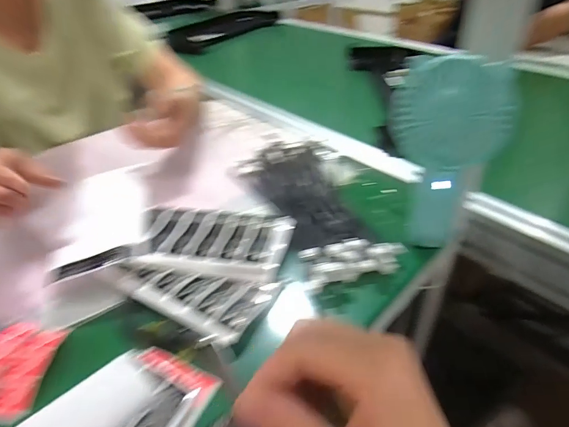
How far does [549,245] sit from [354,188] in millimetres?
246

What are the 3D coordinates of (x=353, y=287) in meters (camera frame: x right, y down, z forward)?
(0.073, 0.078, 0.370)

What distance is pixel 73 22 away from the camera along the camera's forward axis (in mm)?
669

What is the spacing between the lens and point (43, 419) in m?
0.28

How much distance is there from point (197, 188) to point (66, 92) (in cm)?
39.9

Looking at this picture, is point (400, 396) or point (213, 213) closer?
point (400, 396)

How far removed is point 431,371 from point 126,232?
957mm

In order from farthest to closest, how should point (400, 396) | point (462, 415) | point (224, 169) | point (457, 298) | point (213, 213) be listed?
1. point (457, 298)
2. point (462, 415)
3. point (224, 169)
4. point (213, 213)
5. point (400, 396)

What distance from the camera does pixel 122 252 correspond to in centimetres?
39.2

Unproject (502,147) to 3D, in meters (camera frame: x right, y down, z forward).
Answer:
(0.606, -0.183, 0.942)

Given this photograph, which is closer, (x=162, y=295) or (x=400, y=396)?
(x=400, y=396)

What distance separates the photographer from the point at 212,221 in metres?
0.43

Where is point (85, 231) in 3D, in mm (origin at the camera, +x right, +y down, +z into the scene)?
(-225, 21, 438)

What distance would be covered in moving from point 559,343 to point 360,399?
4.319ft

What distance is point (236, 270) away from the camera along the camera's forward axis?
37.6cm

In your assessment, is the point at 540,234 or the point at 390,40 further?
the point at 390,40

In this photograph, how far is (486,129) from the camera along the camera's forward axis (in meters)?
0.32

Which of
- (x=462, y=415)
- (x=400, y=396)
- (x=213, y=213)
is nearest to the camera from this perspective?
(x=400, y=396)

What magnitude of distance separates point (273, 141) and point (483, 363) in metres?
0.85

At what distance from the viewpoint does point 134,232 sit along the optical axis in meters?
0.43

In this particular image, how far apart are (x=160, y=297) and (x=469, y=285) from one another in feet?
3.23

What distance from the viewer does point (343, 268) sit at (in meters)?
0.35

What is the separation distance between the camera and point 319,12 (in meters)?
2.09
